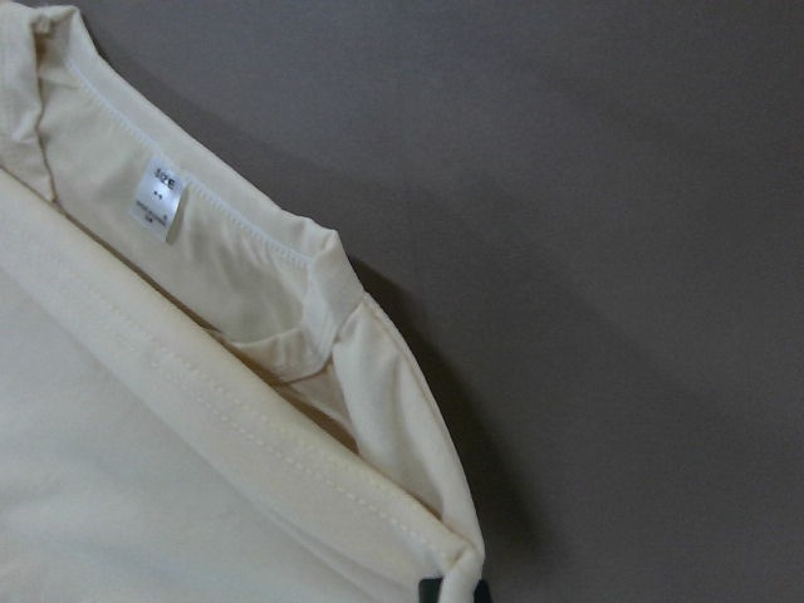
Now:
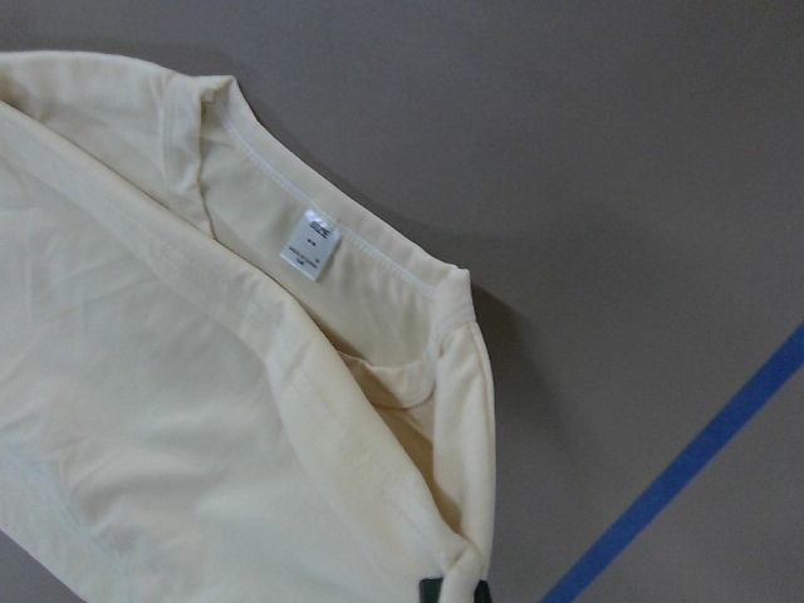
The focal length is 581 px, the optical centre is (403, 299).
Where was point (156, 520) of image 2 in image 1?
out of view
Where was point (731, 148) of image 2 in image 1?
out of view
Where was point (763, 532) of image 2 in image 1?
out of view
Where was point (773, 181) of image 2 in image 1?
out of view
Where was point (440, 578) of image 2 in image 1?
moved
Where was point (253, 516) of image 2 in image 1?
out of view
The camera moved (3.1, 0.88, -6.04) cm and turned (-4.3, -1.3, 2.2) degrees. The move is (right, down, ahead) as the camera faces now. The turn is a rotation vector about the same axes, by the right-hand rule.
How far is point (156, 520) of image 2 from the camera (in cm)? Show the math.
In image 1: out of view, so can't triangulate
Depth by eye ~ 30.6 cm
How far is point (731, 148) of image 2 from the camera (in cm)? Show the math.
In image 1: out of view, so can't triangulate
Depth by eye ~ 21.2 cm
